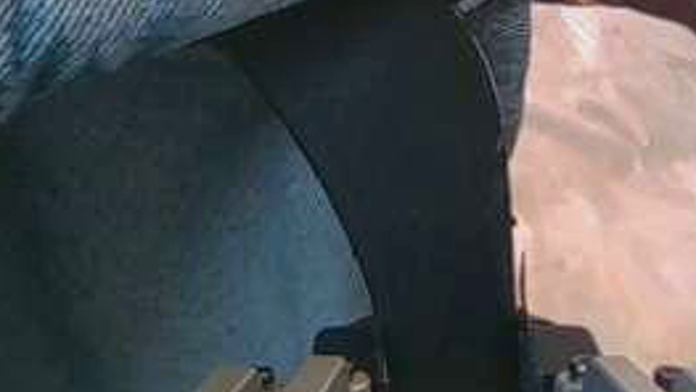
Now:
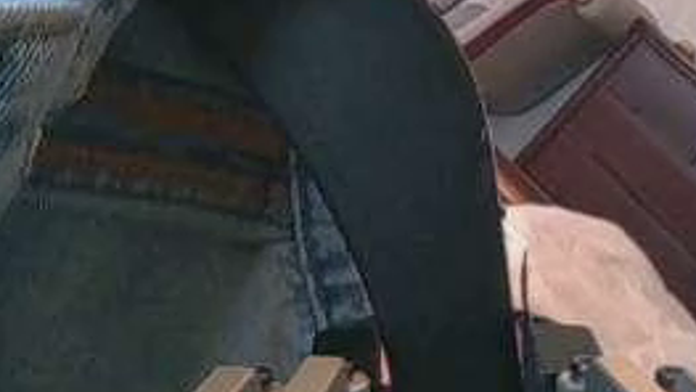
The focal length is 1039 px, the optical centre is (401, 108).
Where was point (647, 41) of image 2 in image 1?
out of view
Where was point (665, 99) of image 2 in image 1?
out of view
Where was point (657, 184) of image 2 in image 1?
out of view
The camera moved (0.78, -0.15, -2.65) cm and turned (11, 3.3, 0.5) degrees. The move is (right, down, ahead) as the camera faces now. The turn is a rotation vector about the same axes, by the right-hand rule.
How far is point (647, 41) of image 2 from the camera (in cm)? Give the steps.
In image 1: out of view, so can't triangulate
Depth by eye ≈ 299.3 cm
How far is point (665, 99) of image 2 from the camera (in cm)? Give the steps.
In image 1: out of view, so can't triangulate
Depth by eye ≈ 295.2 cm
